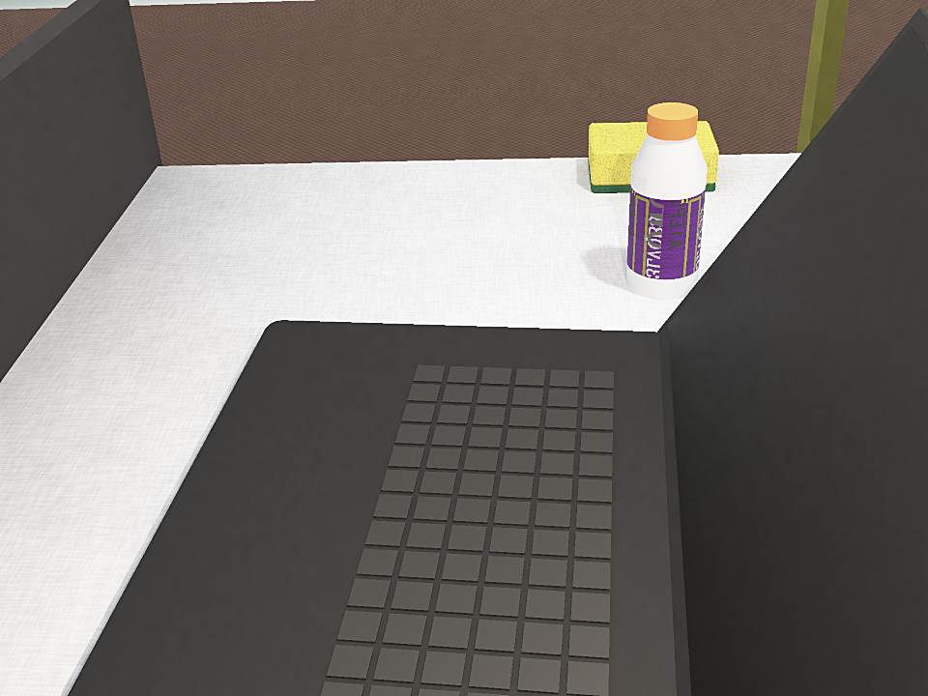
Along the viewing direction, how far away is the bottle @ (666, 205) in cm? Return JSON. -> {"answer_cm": 65.6}
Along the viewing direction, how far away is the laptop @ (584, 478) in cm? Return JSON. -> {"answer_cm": 52.5}
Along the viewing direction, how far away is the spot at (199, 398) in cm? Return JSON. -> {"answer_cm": 61.8}
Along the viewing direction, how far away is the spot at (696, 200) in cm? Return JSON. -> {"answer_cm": 66.0}
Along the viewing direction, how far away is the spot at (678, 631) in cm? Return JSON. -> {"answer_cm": 43.7}
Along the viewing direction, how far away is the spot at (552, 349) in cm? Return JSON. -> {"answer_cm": 62.5}
